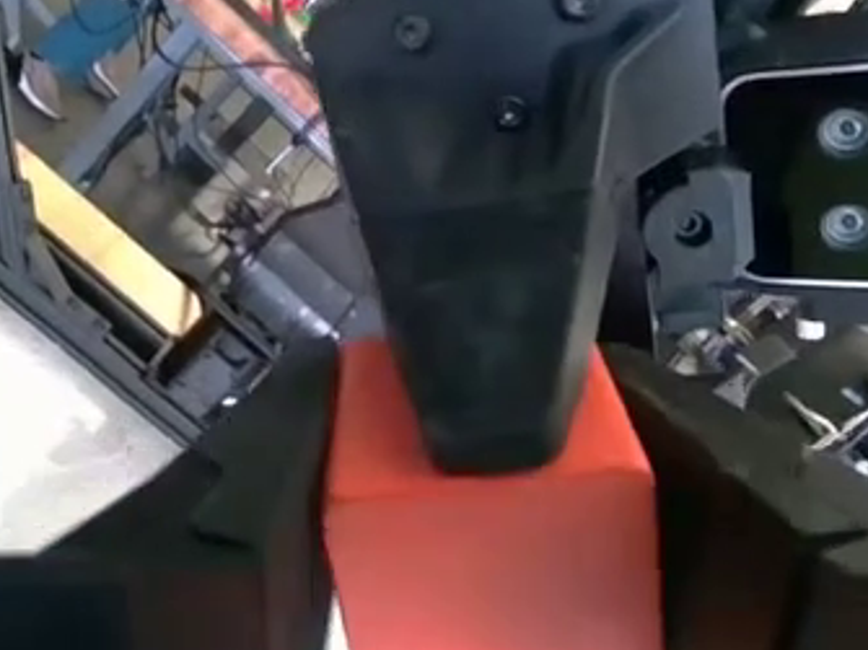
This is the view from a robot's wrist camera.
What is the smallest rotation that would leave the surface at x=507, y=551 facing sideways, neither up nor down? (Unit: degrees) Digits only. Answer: 5
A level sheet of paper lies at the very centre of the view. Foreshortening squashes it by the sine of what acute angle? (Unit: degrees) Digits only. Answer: 16
